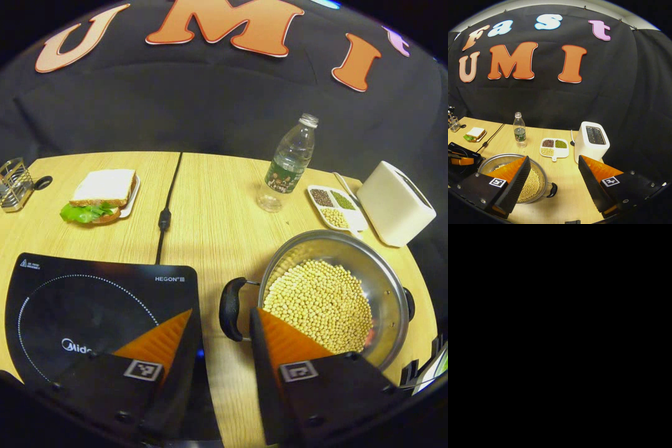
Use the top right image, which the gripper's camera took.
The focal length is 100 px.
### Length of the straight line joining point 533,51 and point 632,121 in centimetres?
96.5

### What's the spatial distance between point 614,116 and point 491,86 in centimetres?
106.0

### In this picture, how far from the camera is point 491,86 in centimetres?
65.1

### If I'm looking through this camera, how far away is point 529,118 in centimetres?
81.7

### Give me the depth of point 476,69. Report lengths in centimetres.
54.2

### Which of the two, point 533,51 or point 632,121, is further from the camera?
point 632,121

